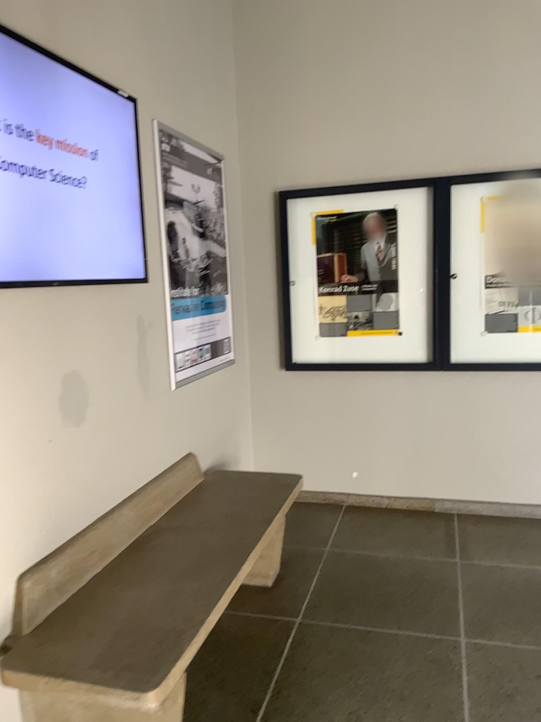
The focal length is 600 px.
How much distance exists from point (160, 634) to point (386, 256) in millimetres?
2570

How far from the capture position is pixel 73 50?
2.13m

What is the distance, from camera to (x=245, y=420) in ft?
12.9

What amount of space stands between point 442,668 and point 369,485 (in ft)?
5.43

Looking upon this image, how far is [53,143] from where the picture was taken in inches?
75.4

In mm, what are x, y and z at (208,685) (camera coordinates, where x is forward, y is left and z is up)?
(2191, 230, -1187)

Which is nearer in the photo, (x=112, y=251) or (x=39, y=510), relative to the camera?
(x=39, y=510)

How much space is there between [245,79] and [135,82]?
137 cm

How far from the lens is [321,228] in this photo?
3723 millimetres

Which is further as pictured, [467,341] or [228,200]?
[228,200]

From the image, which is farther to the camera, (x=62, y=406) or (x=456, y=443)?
(x=456, y=443)

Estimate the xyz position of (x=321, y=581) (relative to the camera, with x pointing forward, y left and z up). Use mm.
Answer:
(2906, -239, -1071)

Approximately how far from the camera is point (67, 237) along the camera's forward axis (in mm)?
1990

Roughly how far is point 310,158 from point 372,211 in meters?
0.51

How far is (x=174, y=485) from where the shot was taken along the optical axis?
9.09 ft

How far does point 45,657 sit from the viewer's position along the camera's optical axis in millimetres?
1677

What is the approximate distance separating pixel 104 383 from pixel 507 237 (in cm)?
241

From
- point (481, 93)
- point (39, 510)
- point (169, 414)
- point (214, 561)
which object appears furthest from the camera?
point (481, 93)

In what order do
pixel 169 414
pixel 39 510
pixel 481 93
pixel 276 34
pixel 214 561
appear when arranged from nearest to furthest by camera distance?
pixel 39 510 < pixel 214 561 < pixel 169 414 < pixel 481 93 < pixel 276 34

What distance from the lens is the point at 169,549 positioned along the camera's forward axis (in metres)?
2.30

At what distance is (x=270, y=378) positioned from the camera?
154 inches

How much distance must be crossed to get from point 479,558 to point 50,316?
240cm

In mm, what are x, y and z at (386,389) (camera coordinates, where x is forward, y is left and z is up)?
(3764, -715, -189)
